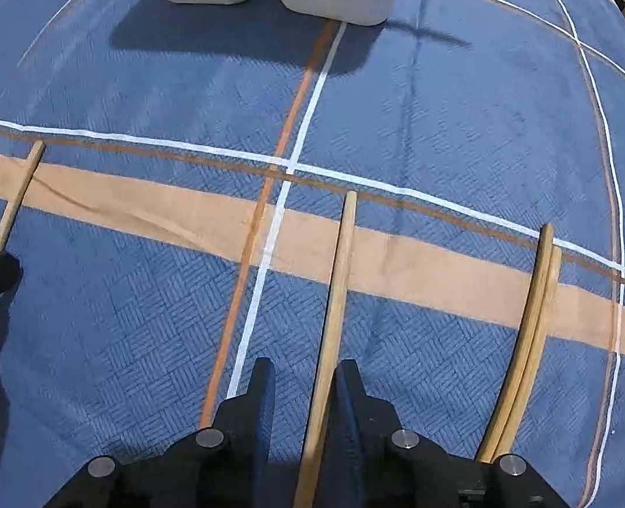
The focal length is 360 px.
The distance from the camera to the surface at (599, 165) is 6.3 inches.
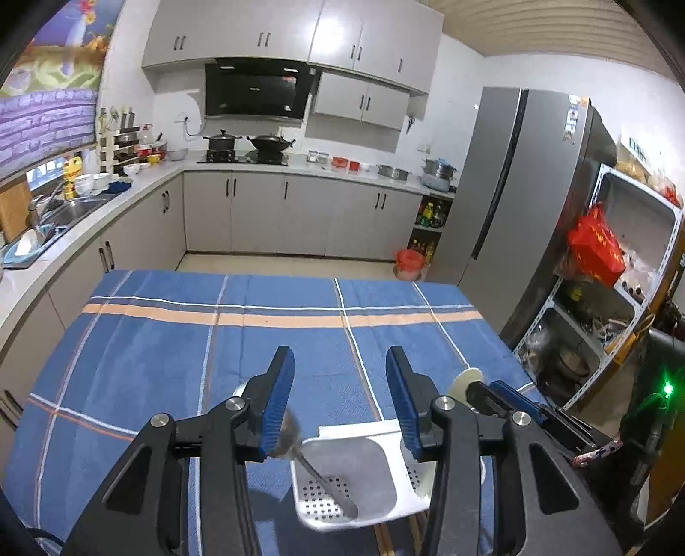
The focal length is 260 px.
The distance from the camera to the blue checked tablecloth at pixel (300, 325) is 16.2 inches.
